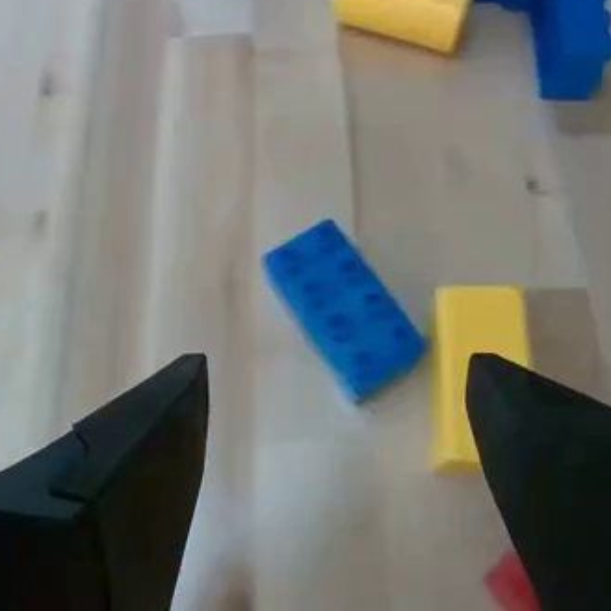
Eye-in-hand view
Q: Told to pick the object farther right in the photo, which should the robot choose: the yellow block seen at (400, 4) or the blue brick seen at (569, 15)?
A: the blue brick
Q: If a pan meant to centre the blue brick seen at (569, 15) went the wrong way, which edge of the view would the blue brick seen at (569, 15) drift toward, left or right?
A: right
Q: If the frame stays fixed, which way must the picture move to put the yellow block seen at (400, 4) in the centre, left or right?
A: left
